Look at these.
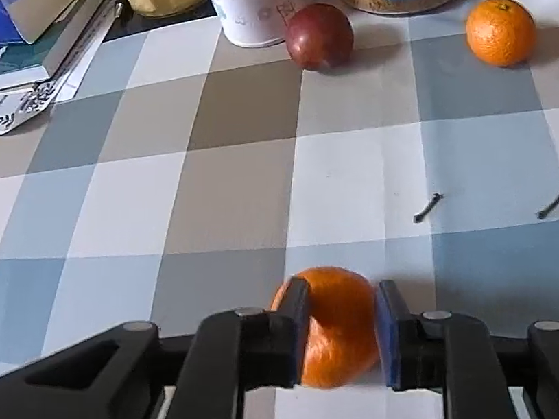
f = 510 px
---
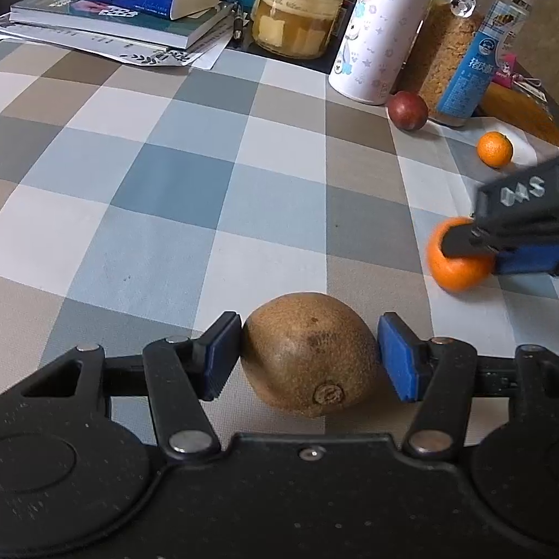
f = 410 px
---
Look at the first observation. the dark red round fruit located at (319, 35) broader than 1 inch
yes

